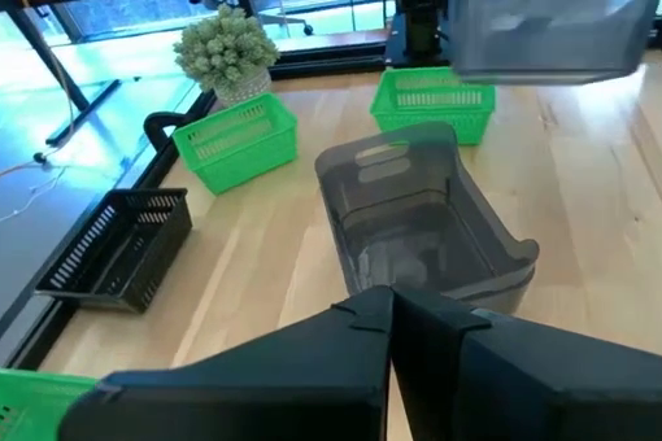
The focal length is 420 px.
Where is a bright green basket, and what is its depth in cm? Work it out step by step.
Location: (423, 95)
Opposite edges: (376, 92), (493, 112)
Apparent size = sqrt((493 - 376)^2 + (112 - 92)^2) = 119 px
Physical size ≈ 16.3 cm
Depth = focal length * physical size / apparent size = 420 * 16.3 / 119 = 57.5 cm
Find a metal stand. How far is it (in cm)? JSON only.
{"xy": [86, 105], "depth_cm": 339.8}
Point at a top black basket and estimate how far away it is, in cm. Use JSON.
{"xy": [423, 238], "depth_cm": 44.9}
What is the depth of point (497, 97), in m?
0.629
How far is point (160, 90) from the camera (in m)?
3.402
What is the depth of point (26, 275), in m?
2.099
